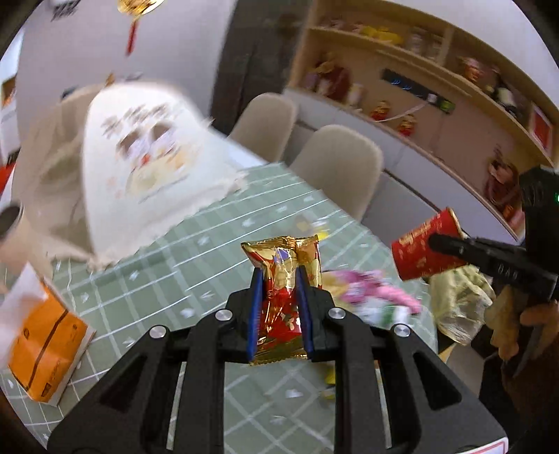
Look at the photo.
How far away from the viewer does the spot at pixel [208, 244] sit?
Its depth is about 36.4 centimeters.
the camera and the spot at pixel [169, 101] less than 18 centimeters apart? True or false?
False
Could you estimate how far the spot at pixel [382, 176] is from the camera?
Close to 102.2 centimeters.
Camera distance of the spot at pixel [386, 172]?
The spot at pixel [386, 172] sits about 100.5 centimeters away.
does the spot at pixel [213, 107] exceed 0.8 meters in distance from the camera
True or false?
True
